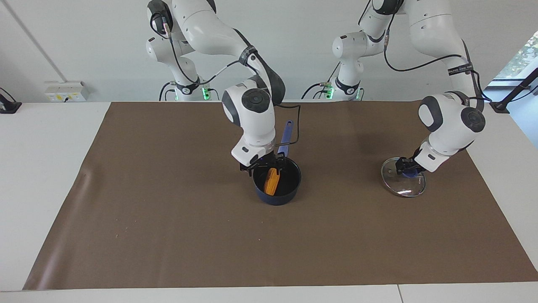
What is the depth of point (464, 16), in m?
1.589
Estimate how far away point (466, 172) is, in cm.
103.6
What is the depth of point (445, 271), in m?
0.817
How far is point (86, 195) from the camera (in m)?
0.940
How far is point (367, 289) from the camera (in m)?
0.780
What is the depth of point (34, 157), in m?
1.026
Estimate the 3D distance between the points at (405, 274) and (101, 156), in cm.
118.5
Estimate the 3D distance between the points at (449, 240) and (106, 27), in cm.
201.7
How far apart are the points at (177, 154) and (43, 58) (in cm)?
140.4
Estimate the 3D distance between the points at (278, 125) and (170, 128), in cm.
47.8
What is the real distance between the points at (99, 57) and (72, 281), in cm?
146.2
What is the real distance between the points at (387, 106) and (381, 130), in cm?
17.0
